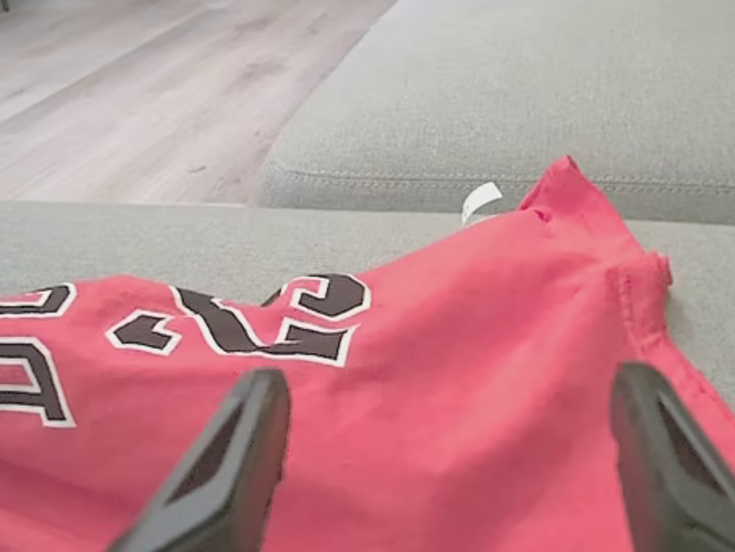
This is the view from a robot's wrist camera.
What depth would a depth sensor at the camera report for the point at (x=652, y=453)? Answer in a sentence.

The point at (x=652, y=453) sits 8.7 cm from the camera.

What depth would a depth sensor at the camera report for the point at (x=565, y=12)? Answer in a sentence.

The point at (x=565, y=12) sits 85.3 cm from the camera.

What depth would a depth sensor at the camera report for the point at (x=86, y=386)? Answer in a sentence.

The point at (x=86, y=386) sits 24.4 cm from the camera.

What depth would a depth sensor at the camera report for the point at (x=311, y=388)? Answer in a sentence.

The point at (x=311, y=388) sits 23.7 cm from the camera.

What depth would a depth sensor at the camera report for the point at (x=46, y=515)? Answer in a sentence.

The point at (x=46, y=515) sits 24.7 cm from the camera.

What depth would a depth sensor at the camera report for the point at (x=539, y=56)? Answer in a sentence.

The point at (x=539, y=56) sits 72.3 cm from the camera.

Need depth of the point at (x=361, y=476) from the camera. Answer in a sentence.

Relative to the camera, the point at (x=361, y=476) sits at a depth of 21.9 cm.

